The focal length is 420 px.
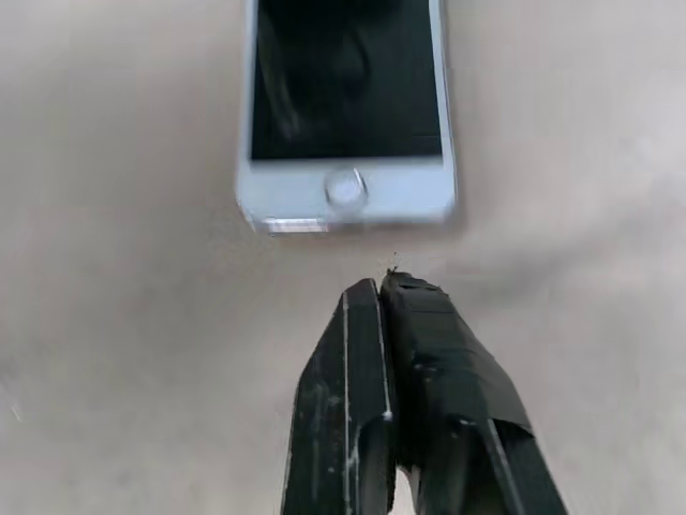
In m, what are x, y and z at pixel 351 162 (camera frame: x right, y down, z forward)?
(0.004, -0.026, 0.114)

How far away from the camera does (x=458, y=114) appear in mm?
128

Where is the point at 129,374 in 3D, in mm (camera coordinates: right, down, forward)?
(-60, 34, 120)

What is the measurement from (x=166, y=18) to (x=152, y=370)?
0.362ft

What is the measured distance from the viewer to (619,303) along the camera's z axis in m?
0.121

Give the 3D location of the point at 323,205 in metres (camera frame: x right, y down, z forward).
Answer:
(-0.004, -0.014, 0.113)

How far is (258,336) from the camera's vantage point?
12.1 cm

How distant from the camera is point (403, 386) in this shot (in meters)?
0.065

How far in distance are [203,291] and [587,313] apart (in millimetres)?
112

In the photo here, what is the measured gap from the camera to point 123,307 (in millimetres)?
124

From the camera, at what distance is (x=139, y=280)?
0.409 feet

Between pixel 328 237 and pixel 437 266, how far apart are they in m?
0.033

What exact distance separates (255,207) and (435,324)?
0.206ft

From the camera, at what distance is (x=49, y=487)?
0.115 m

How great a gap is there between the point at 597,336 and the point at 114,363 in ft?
0.455

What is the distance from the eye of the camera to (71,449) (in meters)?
0.117

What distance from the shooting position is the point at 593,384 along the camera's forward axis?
116 mm

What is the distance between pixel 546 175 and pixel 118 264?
0.130m
